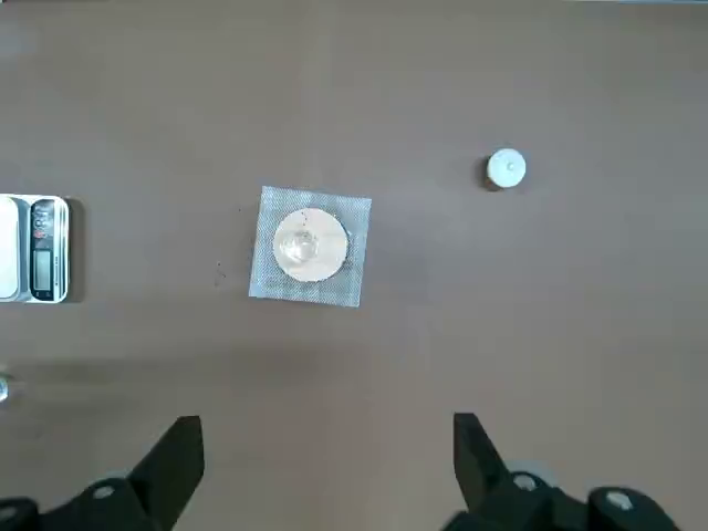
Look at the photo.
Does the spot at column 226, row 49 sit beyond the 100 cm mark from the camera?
no
